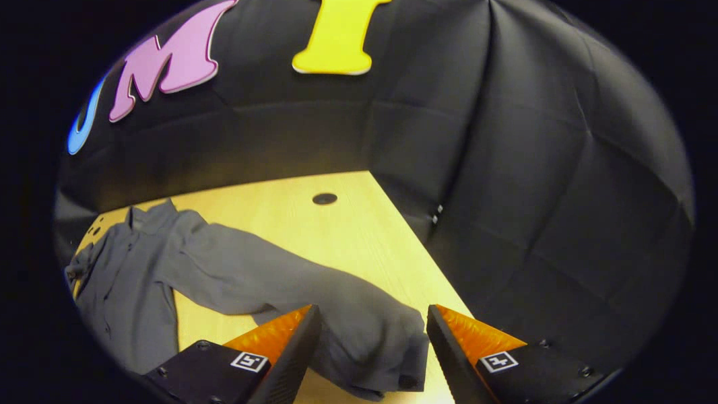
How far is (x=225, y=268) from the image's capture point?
10.29 inches

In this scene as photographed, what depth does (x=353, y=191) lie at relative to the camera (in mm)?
499

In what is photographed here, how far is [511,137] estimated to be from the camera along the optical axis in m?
0.42

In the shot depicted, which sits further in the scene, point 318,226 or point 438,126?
point 438,126

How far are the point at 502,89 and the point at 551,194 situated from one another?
1.072 feet

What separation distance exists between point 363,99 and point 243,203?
0.39 m

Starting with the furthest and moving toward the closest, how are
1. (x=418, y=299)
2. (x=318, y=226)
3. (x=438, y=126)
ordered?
1. (x=438, y=126)
2. (x=318, y=226)
3. (x=418, y=299)

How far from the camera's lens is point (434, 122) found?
52.8 cm

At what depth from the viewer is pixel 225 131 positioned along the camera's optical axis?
417mm

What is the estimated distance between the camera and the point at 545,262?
361 millimetres

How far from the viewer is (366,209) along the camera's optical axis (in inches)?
16.94

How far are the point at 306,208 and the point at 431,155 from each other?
386mm

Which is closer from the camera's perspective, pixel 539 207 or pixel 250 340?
pixel 250 340

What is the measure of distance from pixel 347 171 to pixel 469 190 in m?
0.35

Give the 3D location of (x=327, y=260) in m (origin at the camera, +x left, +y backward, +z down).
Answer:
(0.046, -0.298, 0.095)

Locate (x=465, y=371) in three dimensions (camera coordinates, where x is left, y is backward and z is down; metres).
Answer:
(-0.042, -0.053, 0.078)

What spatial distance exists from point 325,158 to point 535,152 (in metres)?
0.53

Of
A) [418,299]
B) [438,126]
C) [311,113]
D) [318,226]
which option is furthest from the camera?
[438,126]

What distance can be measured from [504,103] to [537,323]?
0.69 m

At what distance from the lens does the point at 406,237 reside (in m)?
0.35

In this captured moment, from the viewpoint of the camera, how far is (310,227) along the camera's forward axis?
37.1 centimetres

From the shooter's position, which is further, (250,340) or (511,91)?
(511,91)

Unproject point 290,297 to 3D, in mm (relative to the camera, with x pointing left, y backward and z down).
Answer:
(84, -226, 128)
